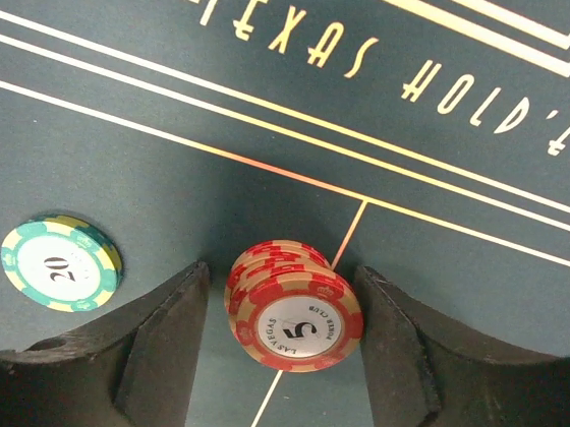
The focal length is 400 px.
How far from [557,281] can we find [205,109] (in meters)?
0.14

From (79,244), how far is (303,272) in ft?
0.26

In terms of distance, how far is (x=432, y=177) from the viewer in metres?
0.13

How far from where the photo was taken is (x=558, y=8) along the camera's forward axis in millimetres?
106

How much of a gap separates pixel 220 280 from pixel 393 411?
79mm

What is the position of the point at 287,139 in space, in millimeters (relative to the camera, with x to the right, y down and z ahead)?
(1, -23, 125)

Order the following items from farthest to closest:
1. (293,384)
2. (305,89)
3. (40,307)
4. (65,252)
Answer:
1. (293,384)
2. (40,307)
3. (65,252)
4. (305,89)

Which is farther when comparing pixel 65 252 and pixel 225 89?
pixel 65 252

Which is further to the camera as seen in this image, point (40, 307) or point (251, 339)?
point (40, 307)

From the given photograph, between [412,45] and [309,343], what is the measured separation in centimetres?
9.2

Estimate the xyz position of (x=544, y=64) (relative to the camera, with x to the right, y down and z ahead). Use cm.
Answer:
(7.4, -4.3, 11.3)

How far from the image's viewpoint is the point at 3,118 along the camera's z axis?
122 millimetres

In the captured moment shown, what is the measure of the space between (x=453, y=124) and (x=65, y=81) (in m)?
0.12

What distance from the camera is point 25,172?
0.428 feet

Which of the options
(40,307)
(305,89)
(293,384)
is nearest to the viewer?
(305,89)

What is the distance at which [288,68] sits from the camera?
0.376ft

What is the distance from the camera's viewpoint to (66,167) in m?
0.13

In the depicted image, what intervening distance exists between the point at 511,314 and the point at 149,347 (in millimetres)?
143

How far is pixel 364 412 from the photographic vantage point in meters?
0.19

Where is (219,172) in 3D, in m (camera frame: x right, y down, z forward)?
(-0.021, -0.013, 0.130)

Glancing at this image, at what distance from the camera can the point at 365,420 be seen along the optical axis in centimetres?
19.4

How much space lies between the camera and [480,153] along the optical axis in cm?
12.6

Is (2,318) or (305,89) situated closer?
(305,89)
